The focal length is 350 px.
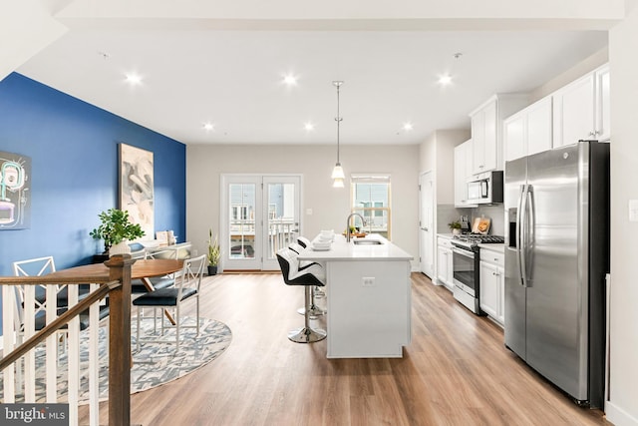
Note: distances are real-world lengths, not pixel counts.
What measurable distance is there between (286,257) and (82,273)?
1.78m

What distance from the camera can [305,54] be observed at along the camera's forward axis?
9.99 feet

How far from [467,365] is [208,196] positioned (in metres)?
5.83

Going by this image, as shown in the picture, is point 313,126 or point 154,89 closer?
point 154,89

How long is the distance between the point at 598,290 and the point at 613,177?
2.38 ft

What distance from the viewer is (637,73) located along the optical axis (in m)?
1.95

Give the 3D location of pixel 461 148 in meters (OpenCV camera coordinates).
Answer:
(2.23, -1.02, 5.43)

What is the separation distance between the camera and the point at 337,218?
718cm

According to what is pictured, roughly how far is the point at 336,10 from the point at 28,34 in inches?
67.4

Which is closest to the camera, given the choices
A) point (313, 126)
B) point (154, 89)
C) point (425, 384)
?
point (425, 384)

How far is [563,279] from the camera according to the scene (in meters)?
2.35

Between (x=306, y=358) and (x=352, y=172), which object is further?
(x=352, y=172)

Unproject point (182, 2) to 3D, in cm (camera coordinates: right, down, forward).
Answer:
(-78, -120, 198)

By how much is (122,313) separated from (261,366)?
55.0 inches

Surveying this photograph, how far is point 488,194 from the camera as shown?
4.41m

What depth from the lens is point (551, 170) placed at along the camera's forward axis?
248 centimetres

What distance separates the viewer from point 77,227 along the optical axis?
13.9 feet

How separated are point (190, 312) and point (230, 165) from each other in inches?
142

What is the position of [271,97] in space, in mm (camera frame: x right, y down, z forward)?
(-569, -1390, 4168)

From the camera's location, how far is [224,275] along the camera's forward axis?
689 centimetres

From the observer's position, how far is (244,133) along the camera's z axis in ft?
20.0

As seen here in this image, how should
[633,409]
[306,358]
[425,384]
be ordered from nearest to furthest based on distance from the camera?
1. [633,409]
2. [425,384]
3. [306,358]

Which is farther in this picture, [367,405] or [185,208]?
[185,208]
